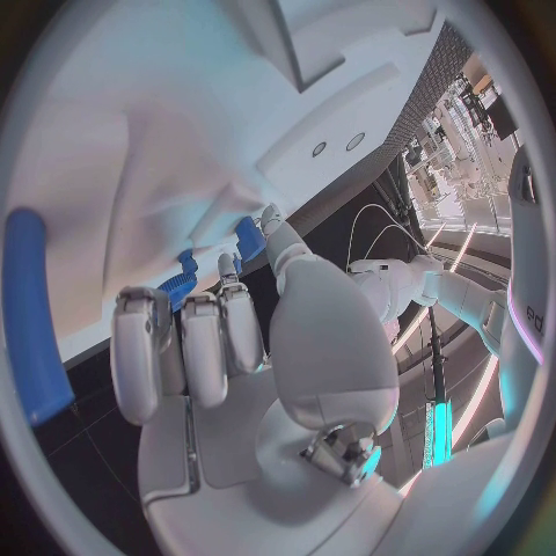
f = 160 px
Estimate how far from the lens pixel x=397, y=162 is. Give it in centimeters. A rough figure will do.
roughly 44 cm
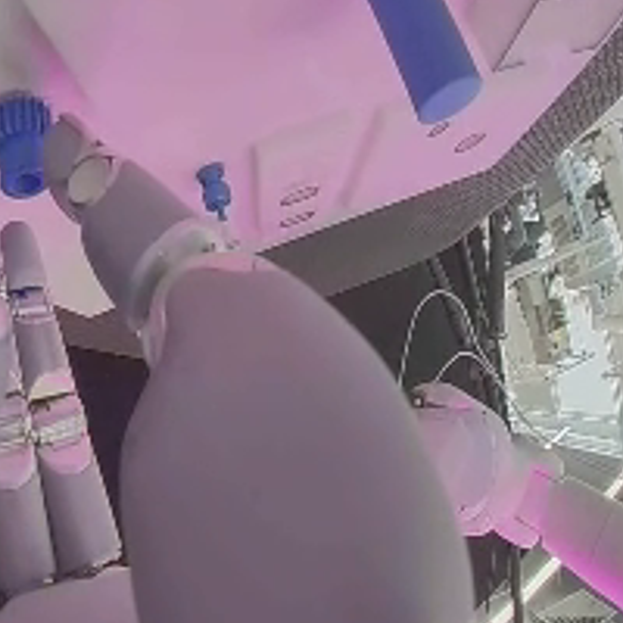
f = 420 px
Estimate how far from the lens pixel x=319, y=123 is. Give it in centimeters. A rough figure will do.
roughly 19 cm
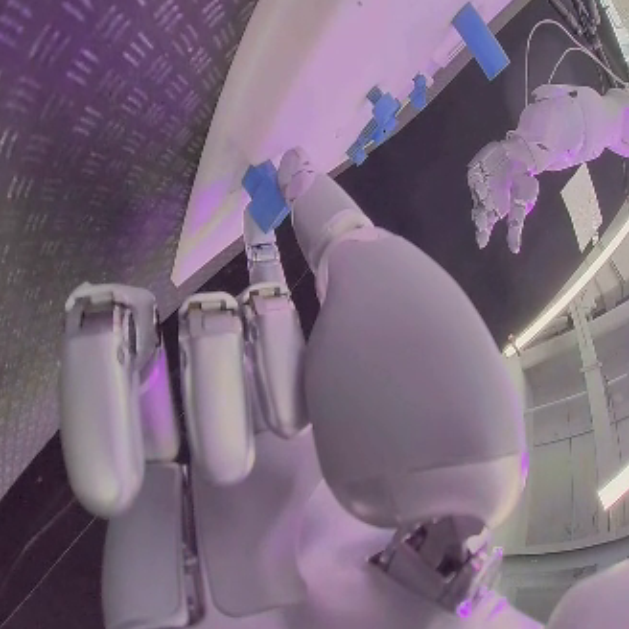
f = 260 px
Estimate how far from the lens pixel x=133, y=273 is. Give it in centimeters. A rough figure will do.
roughly 11 cm
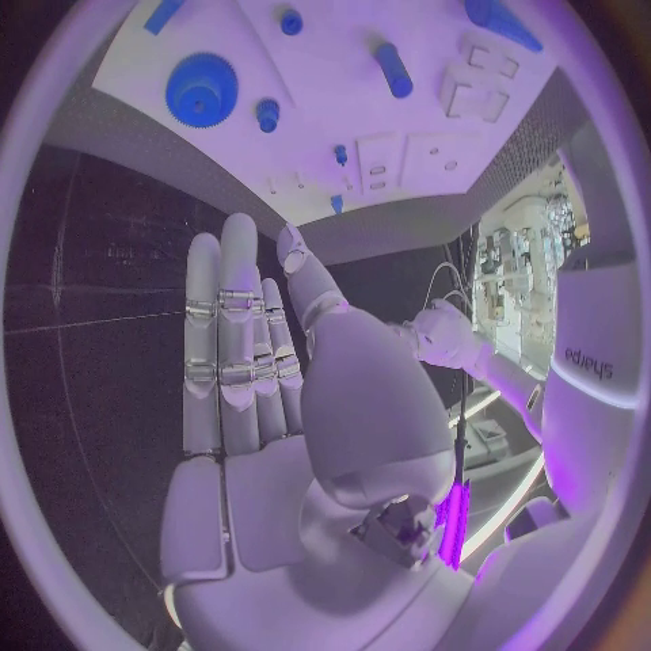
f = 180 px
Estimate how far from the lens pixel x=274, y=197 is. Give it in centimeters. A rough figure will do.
roughly 27 cm
